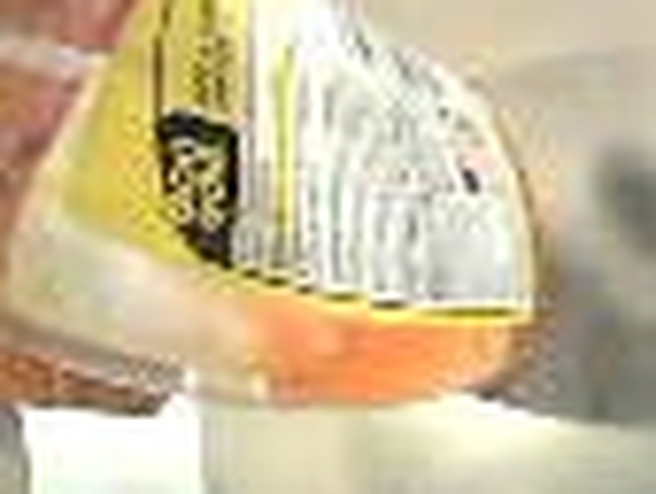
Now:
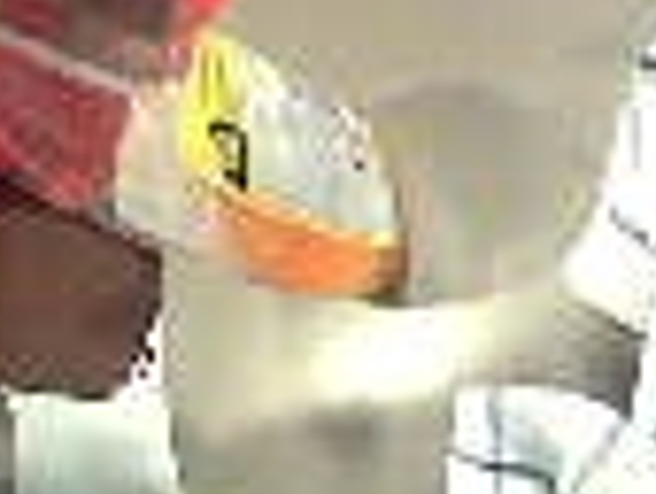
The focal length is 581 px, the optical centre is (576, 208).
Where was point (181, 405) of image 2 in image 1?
[226, 482]
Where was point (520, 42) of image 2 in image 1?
out of view
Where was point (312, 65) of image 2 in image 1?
[404, 7]
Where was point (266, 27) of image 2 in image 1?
out of view
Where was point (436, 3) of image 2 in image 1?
out of view
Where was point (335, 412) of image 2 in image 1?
out of view
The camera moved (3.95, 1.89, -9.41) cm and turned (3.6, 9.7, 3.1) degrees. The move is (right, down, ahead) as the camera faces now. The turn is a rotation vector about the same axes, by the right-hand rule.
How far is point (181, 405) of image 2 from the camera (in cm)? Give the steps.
In image 1: (226, 482)
Lens distortion: too large to triangulate
Depth ~ 24.7 cm
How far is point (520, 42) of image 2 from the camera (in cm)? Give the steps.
In image 1: out of view, so can't triangulate
Depth ~ 23.7 cm
